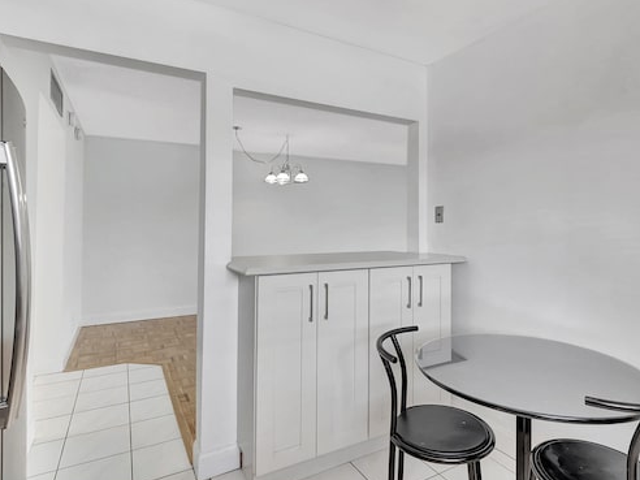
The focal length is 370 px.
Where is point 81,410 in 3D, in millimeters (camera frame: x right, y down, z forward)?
(-1680, 1202, 2767)

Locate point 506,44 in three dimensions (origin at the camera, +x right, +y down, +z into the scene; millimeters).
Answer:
(1135, -1184, 2169)

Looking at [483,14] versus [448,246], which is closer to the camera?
[483,14]

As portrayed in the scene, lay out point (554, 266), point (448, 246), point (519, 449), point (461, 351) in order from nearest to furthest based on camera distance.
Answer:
point (519, 449) → point (461, 351) → point (554, 266) → point (448, 246)

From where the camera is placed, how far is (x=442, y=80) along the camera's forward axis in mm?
2598

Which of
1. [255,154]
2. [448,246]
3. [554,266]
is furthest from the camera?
[255,154]

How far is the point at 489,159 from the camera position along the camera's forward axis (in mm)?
2293

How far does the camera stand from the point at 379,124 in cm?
446

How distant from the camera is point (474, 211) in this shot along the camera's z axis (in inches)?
94.8

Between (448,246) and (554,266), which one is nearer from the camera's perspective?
(554,266)

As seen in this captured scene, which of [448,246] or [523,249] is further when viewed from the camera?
[448,246]

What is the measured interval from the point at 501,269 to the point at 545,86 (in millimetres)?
1073

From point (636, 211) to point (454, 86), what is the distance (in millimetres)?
1394

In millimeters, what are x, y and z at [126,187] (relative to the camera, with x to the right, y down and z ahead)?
(-2630, -721, 5241)

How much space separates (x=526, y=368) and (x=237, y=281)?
1.44 m

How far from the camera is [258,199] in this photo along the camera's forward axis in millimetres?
6143

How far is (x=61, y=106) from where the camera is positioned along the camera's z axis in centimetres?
333

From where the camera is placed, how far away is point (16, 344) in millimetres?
1072

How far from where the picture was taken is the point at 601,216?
1.74 meters

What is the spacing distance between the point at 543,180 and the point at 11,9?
8.81 feet

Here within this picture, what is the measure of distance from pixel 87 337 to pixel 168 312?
45.5 inches

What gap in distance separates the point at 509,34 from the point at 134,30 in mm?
2081

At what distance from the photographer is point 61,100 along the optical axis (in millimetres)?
3344
